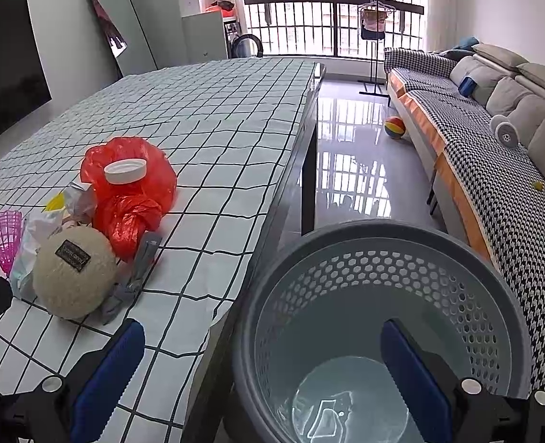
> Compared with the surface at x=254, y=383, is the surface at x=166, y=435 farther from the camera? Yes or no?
no
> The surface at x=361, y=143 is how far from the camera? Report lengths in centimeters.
201 cm
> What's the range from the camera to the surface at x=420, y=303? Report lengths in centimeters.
32 cm
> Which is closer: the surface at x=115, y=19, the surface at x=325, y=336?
the surface at x=325, y=336
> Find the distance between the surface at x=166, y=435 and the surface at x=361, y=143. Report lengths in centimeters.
213 cm
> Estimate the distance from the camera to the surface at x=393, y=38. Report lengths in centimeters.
304 cm
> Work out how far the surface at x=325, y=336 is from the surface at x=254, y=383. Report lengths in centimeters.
21 cm
